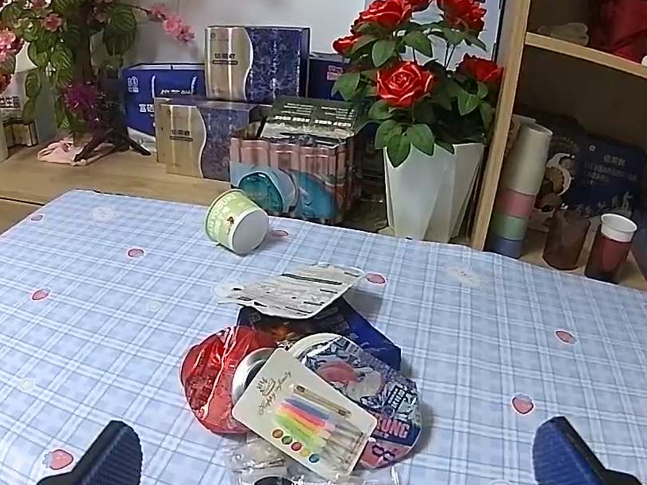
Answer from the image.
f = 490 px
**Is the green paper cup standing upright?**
No, the green paper cup is tipped on its side.

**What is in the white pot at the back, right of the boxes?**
It is a plant with red roses and green leaves.

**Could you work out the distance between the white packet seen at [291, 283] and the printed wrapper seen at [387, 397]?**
194 mm

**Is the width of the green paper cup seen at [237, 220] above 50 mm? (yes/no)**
yes

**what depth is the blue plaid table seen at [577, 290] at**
701 mm

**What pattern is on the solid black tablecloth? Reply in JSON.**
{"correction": "The tablecloth is not solid black; it is light blue and white.", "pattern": "plaid with strawberries"}

